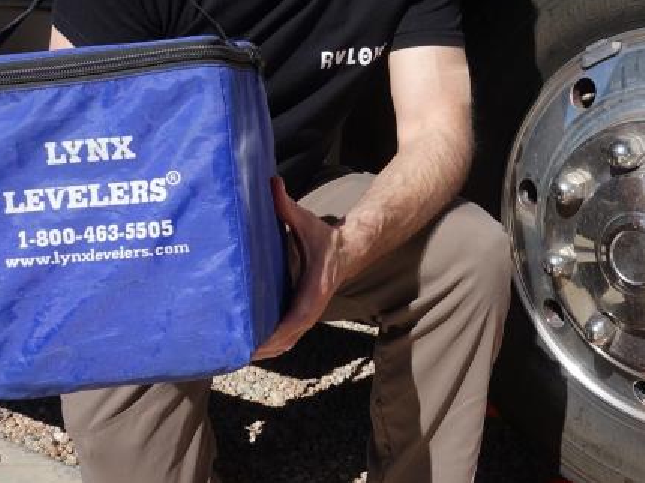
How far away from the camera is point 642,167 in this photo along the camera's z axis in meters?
1.88

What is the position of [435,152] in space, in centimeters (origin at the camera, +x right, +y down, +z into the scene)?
(17, -14, 186)

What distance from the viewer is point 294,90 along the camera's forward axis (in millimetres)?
1940

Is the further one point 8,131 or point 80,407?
point 80,407

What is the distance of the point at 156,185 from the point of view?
1353mm

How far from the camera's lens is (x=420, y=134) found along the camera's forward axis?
6.23ft

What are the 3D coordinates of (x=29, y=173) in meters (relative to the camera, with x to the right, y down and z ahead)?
(-0.32, -0.08, 1.37)

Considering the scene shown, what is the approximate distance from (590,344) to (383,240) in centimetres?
47

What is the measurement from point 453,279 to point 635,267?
29 cm

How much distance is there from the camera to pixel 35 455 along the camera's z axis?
226 cm

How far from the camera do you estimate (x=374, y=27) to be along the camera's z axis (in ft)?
6.33

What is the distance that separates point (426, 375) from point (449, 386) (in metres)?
0.04

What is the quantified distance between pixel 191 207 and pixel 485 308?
2.11 feet

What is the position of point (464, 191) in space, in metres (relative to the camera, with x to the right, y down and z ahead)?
(0.25, -0.09, 2.14)

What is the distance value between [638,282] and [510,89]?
401 millimetres

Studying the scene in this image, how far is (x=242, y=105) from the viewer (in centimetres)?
139

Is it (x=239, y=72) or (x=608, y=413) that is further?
(x=608, y=413)

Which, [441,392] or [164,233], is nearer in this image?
[164,233]

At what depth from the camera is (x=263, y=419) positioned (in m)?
2.55

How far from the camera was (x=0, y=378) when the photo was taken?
1438 mm

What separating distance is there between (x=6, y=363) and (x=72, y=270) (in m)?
0.14
